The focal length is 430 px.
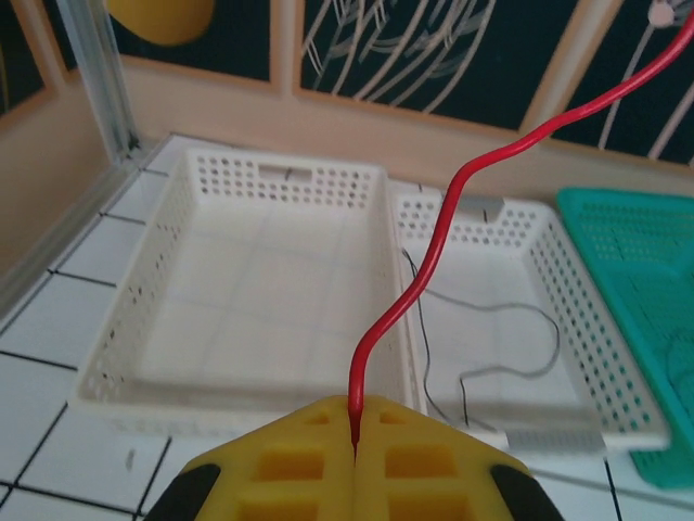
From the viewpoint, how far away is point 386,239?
18.41 inches

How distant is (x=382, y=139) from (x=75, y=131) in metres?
0.427

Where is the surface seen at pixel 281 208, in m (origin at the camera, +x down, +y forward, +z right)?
(-0.072, 0.575, -0.085)

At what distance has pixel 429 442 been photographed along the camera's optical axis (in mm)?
72

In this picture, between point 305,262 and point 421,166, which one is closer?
point 305,262

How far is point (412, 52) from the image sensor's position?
53.3 cm

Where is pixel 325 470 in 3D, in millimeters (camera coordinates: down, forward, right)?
(31, 65, -3)

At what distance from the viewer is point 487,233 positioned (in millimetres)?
551

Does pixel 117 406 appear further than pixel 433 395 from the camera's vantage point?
No

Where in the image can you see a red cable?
(434, 261)

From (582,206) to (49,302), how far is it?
61.8cm

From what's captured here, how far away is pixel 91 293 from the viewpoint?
45.7 cm

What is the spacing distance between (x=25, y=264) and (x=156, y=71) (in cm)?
31.5

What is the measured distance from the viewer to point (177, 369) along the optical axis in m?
0.411

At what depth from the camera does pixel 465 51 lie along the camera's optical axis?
0.523 meters

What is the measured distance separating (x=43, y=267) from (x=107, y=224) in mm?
87

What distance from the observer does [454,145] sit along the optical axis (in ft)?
2.017

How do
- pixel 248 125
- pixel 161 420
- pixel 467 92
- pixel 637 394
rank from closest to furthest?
pixel 161 420, pixel 637 394, pixel 467 92, pixel 248 125
